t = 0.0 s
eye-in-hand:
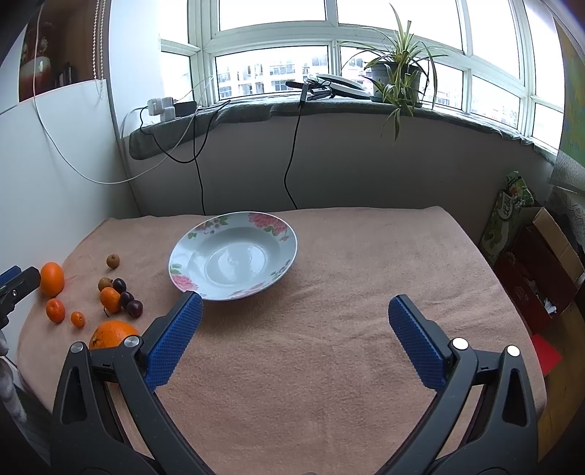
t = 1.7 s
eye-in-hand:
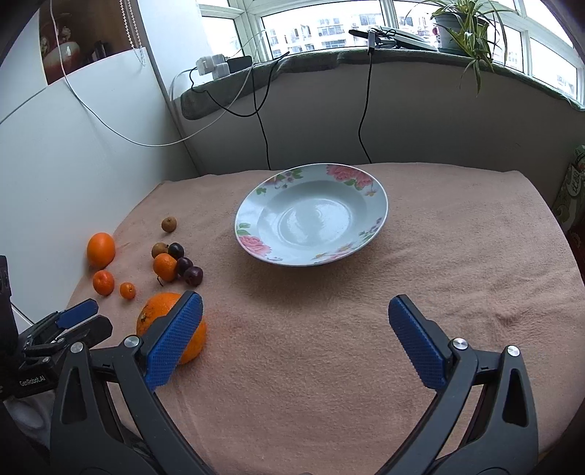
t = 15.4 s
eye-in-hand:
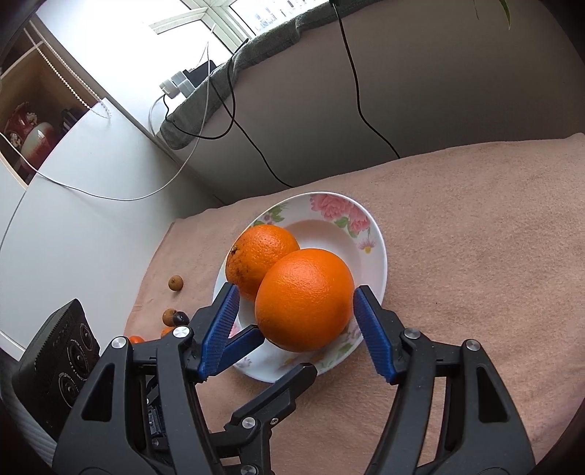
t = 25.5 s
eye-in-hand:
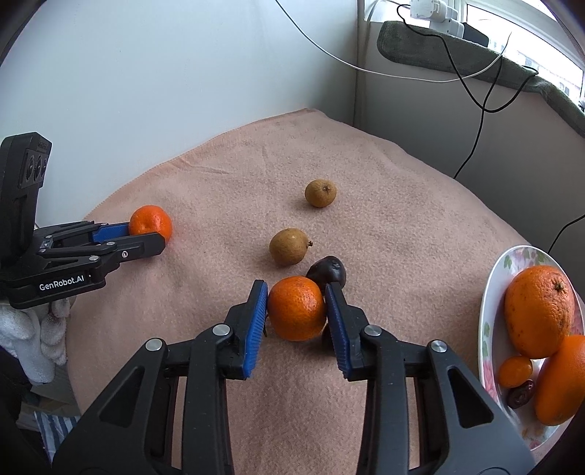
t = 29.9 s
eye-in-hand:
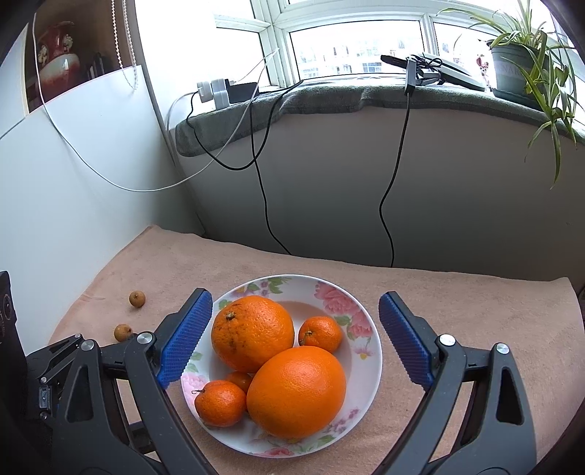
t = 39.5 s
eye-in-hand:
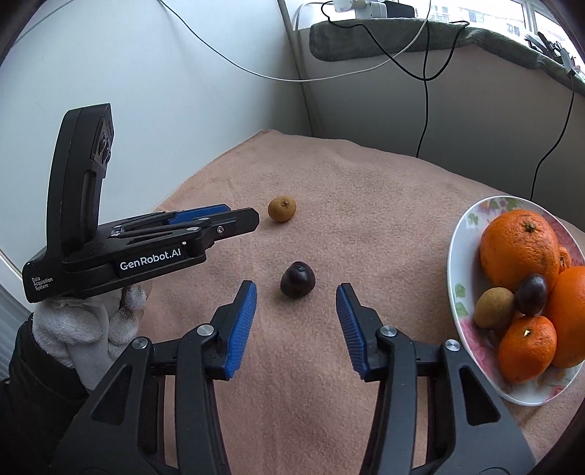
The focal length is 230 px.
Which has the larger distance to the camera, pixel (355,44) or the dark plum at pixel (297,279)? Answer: pixel (355,44)
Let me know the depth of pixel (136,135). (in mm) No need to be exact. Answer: 227 mm
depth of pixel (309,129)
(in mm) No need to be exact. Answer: 502 mm
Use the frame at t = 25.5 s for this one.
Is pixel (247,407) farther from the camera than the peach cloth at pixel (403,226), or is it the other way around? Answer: the peach cloth at pixel (403,226)
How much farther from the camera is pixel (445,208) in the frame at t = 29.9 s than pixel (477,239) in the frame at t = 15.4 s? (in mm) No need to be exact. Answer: 167 mm
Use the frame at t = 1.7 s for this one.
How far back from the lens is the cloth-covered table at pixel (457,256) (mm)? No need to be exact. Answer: 190 mm
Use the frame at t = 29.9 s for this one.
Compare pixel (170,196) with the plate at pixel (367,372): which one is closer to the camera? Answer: the plate at pixel (367,372)
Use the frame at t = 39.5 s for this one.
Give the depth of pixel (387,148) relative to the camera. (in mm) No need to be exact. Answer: 397 mm
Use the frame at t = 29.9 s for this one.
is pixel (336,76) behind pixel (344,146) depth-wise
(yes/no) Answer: yes
